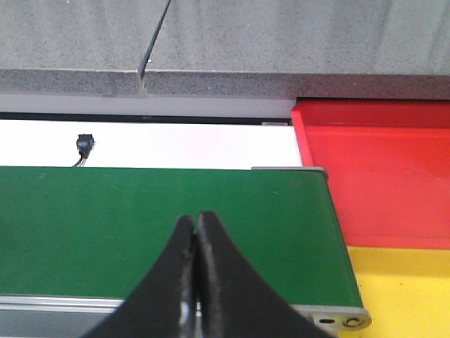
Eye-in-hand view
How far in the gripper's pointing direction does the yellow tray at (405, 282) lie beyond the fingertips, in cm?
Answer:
Roughly 21.3 centimeters ahead of the tips.
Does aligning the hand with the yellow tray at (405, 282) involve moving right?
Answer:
yes
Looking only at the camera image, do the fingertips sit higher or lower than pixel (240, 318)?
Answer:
The fingertips are higher in the camera image.
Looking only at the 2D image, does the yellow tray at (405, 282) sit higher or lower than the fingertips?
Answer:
In the 2D image, the yellow tray at (405, 282) appears lower than the fingertips.
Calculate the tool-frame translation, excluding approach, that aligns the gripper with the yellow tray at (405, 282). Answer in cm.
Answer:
Shift 20.1 centimeters to the right and 19.5 centimeters down.
